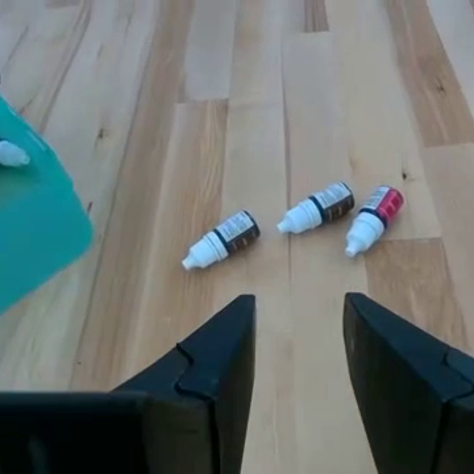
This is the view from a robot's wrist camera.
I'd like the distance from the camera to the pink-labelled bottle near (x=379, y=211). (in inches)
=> Around 9.6 in.
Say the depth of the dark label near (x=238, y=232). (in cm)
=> It's 24.9 cm away.
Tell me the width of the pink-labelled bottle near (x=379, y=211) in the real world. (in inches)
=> The pink-labelled bottle near (x=379, y=211): about 0.7 in.
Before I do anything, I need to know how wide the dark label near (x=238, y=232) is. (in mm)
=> Maybe 22 mm.
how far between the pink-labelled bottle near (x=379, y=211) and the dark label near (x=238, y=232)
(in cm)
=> Somewhere around 8.2 cm.
